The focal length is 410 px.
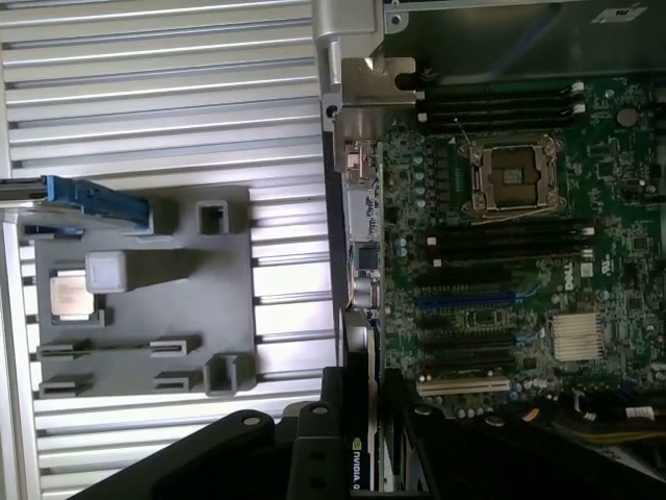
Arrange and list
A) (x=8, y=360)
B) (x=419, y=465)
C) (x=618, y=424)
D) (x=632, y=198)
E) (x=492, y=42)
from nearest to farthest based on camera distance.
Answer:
(x=419, y=465)
(x=492, y=42)
(x=618, y=424)
(x=632, y=198)
(x=8, y=360)

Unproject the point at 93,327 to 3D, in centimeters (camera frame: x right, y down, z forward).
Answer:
(-24.1, 7.3, 40.8)

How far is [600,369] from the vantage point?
1.303 feet

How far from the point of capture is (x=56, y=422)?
421 mm

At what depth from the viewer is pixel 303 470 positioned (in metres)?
0.083

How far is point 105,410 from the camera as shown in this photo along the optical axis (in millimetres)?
420

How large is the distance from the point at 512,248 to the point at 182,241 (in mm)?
323

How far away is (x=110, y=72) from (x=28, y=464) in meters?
0.413

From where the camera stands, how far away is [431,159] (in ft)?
1.286

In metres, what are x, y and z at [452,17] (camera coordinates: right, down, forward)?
(0.075, -0.150, 0.258)

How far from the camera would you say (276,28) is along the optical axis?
1.345 feet

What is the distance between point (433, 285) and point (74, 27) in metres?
0.444

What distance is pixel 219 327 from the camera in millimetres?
414

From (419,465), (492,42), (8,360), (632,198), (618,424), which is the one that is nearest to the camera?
(419,465)

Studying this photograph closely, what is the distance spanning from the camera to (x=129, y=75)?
0.414 m

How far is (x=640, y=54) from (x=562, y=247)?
0.582 ft

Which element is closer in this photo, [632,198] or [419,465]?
[419,465]

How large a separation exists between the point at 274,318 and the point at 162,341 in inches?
4.24

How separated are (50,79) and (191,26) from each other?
0.155 m

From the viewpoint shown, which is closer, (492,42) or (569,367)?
(492,42)

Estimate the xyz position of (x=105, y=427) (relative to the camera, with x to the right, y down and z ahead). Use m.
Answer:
(-0.236, 0.179, 0.421)

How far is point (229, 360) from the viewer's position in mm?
403
